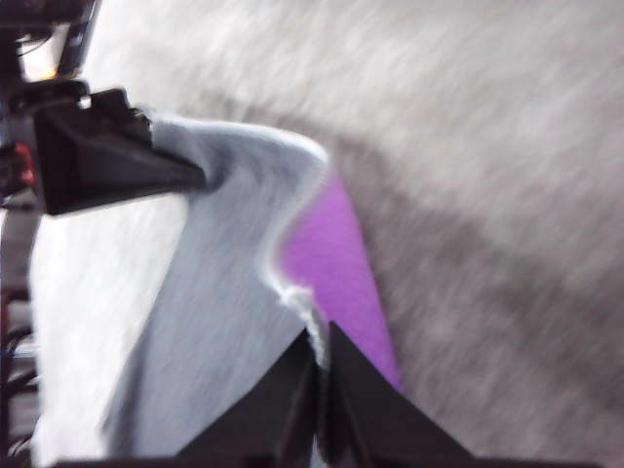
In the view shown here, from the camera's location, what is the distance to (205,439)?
71 mm

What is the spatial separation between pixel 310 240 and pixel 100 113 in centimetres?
17.4

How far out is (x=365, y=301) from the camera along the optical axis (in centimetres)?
14.3

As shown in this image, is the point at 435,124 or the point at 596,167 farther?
the point at 435,124

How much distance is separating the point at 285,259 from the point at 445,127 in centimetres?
7.0

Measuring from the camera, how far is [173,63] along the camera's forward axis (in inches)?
14.54

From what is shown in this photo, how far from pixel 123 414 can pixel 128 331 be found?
0.067 meters

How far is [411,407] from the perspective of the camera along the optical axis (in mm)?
81

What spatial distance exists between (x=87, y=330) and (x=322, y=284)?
0.370m

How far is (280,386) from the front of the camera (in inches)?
3.47

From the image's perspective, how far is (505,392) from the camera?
0.114 m

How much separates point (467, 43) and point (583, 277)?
8.3 centimetres

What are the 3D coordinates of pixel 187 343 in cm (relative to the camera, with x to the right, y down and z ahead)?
(-7.6, 6.4, 25.3)

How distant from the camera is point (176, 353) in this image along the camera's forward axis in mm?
260

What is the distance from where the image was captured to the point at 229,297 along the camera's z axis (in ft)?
0.750

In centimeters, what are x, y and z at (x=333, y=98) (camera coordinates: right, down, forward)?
(0.6, -5.8, 19.2)

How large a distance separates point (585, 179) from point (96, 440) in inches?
15.33

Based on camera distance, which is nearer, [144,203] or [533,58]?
[533,58]

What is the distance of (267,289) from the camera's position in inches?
8.03

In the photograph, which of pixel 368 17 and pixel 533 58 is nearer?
pixel 533 58

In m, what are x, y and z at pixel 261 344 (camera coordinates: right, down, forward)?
(-0.027, 0.051, 0.201)

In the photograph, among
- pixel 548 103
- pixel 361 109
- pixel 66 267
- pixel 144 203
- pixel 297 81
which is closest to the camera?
pixel 548 103

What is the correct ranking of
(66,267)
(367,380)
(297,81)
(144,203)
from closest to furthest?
(367,380)
(297,81)
(144,203)
(66,267)
